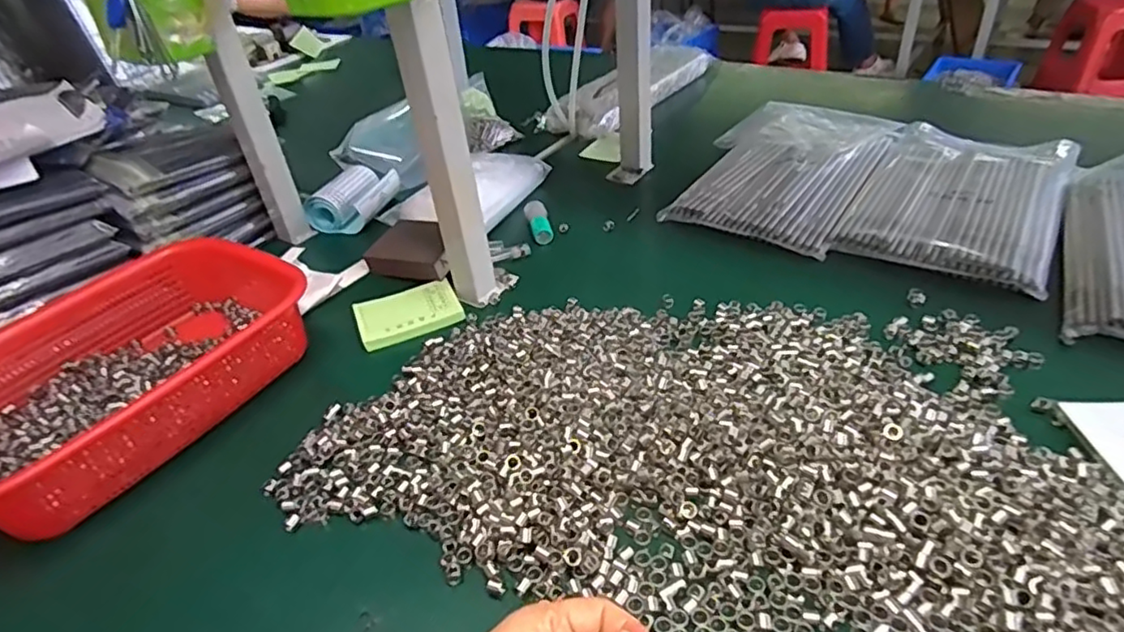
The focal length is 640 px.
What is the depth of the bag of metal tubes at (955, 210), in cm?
67.6
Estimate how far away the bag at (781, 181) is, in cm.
76.3
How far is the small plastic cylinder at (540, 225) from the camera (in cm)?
71.4
